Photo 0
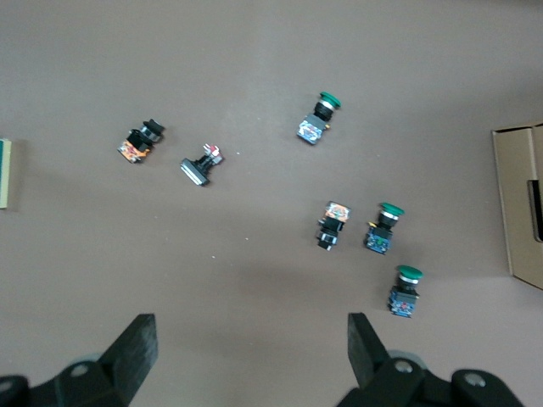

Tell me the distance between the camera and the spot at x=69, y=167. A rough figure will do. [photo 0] Close to 0.57 m.
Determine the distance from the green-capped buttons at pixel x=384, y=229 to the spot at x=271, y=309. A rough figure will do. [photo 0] My estimate is 0.24 m.
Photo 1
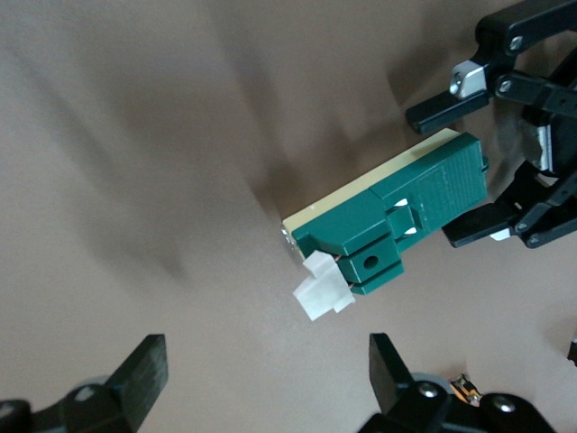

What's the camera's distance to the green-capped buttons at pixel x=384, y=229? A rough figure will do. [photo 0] Roughly 0.53 m from the viewpoint.
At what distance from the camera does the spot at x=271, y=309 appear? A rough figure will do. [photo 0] Looks like 0.57 m.
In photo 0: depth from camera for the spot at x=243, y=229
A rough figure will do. 0.56 m from the camera.
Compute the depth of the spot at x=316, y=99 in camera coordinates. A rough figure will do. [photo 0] I'd say 0.53 m.
